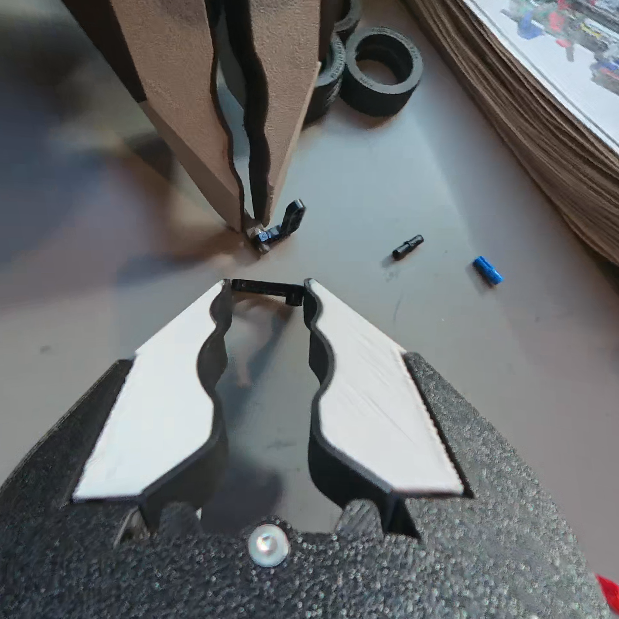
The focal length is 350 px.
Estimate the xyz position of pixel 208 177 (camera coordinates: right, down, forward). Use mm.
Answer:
(-38, -48, 126)

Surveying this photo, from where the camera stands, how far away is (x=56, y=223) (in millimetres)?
142

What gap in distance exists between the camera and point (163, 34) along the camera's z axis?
95mm

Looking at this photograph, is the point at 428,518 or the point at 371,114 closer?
the point at 428,518

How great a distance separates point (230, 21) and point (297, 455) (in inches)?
6.14

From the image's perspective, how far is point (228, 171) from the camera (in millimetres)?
125

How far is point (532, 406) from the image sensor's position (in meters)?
0.174

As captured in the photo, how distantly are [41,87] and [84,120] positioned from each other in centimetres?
2.6

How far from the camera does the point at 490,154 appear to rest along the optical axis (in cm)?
20.6

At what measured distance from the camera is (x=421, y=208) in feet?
0.615

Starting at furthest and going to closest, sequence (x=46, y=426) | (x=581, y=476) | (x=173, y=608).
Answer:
1. (x=581, y=476)
2. (x=46, y=426)
3. (x=173, y=608)

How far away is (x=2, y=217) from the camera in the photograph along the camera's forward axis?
0.137 metres

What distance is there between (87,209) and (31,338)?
6.0 centimetres

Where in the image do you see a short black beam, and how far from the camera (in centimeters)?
(267, 288), 15.0 centimeters

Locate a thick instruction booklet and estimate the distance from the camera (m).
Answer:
(577, 59), 0.195 m

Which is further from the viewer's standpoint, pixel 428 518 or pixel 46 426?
pixel 46 426

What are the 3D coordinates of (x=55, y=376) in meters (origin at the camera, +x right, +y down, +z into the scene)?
(-0.102, 0.027, 0.128)

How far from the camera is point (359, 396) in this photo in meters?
0.084

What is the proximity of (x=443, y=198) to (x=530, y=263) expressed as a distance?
55mm
